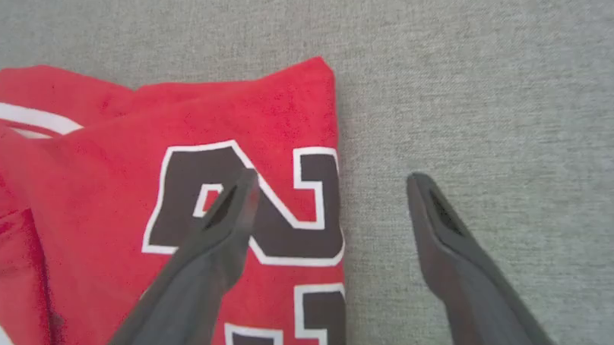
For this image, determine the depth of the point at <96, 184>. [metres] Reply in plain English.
0.164 m or so.
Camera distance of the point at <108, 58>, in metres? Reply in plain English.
The point at <108, 58> sits about 0.212 m away.
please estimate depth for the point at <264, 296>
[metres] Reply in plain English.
Close to 0.127 m.
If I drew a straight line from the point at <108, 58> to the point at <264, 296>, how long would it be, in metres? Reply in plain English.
0.168 m
